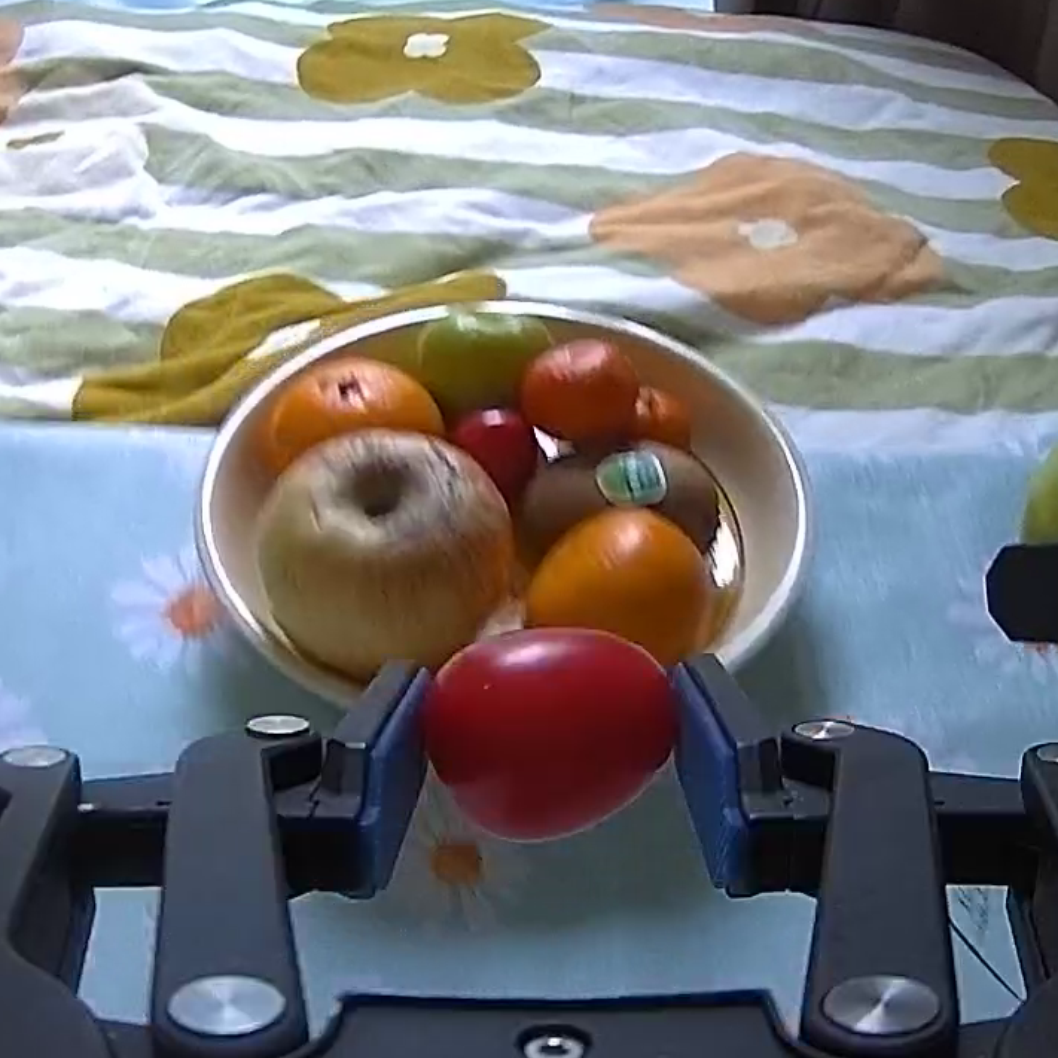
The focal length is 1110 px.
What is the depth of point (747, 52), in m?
1.18
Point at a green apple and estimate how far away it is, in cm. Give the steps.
Position in the image: (476, 353)
Endpoints: (416, 354), (520, 371)
Size in the image = sqrt((520 - 416)^2 + (371 - 354)^2) = 105 px
Actual size: about 3.8 cm
Depth = focal length * actual size / size in the image = 1110 * 3.8 / 105 = 40.2 cm
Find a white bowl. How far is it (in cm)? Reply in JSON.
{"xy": [740, 441], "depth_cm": 39.4}
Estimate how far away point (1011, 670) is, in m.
0.35
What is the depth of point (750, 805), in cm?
10.3
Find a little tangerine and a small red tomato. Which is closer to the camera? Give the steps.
Little tangerine: at (351, 393), depth: about 36.1 cm
Small red tomato: at (542, 729), depth: about 12.7 cm
Depths: 12.7 < 36.1
Closer to the camera: small red tomato
